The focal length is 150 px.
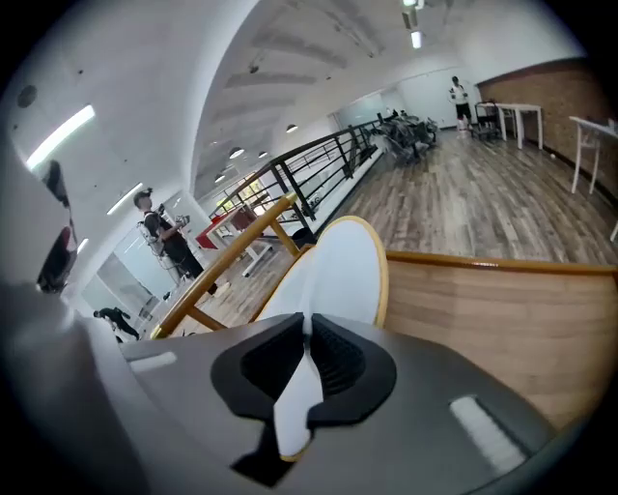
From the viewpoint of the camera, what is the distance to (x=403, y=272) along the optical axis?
189 millimetres

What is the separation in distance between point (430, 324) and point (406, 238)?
115.2 cm

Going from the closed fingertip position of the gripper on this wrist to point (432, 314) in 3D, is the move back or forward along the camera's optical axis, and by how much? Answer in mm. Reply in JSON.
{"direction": "forward", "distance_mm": 22}

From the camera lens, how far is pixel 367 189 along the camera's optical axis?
2185mm

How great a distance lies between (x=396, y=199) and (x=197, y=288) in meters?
1.91

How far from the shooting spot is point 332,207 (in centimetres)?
205.8

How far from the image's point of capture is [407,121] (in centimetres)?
217.6

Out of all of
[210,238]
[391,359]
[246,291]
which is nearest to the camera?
[391,359]

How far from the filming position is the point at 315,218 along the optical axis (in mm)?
1937

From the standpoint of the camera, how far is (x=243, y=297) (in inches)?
59.23

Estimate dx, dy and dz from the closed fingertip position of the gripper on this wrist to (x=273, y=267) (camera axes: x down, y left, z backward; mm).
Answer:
(272, 437, -1605)

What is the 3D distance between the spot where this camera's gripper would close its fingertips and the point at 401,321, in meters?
0.13

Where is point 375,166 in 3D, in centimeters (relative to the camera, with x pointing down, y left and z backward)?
(-169.9, -149.3, -297.3)

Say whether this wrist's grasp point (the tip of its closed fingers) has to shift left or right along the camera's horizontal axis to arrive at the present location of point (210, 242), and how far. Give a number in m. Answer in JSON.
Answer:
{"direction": "left", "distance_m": 1.099}

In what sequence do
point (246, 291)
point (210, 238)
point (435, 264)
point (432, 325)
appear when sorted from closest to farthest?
point (432, 325), point (435, 264), point (210, 238), point (246, 291)

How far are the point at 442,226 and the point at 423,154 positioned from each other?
2504 millimetres

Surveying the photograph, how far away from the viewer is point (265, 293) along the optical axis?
55.56 inches

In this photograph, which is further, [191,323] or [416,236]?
[191,323]

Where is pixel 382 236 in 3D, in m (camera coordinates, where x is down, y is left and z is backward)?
(-0.037, -0.653, -1.225)

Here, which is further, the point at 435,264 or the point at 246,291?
the point at 246,291

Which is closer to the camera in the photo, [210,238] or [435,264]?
[435,264]

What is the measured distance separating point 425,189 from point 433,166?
2.696 ft

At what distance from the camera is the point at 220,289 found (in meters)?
1.88

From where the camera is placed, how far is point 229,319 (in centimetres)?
131.3

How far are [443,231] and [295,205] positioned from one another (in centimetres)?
149.1

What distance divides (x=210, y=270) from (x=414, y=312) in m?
0.31

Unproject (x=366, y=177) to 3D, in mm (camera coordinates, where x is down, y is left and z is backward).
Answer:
(-1259, -1119, -2657)
